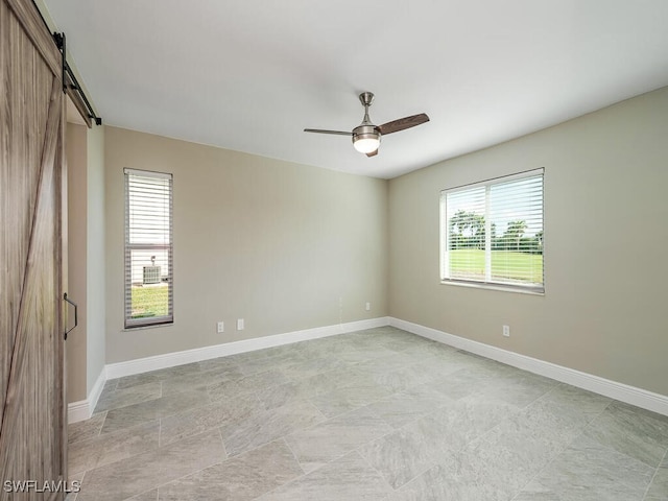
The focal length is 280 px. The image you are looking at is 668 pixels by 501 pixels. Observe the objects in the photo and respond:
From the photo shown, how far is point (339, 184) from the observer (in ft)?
15.3

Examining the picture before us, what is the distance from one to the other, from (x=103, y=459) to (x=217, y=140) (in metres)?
3.11

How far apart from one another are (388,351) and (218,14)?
3.79 m

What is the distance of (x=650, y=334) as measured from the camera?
2393 millimetres

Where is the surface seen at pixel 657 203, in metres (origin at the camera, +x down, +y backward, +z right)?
(-0.40, -2.37, 2.71)

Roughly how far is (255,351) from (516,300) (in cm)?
335

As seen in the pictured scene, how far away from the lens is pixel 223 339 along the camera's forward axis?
3.65 meters

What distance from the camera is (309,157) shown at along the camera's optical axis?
397 centimetres

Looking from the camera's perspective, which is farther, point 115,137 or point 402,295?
point 402,295

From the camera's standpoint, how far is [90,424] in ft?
7.20

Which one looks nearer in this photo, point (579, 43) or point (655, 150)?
point (579, 43)

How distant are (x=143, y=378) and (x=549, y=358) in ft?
14.2

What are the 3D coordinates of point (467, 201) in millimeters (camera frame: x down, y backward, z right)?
(-682, -3965, 1870)

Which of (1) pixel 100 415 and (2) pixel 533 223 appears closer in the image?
(1) pixel 100 415

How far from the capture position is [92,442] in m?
1.99

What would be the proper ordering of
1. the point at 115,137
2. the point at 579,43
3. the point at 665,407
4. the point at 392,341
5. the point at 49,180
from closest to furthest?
the point at 49,180 < the point at 579,43 < the point at 665,407 < the point at 115,137 < the point at 392,341

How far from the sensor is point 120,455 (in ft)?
6.10

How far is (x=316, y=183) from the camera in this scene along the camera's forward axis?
14.5 feet

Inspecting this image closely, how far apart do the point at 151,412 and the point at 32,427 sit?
1314 millimetres

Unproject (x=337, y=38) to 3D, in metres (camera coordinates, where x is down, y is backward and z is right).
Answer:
(-1.34, -1.78, 0.02)

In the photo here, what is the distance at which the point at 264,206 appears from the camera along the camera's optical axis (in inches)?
156

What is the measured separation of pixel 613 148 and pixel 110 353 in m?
5.37

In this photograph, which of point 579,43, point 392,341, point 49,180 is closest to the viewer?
point 49,180
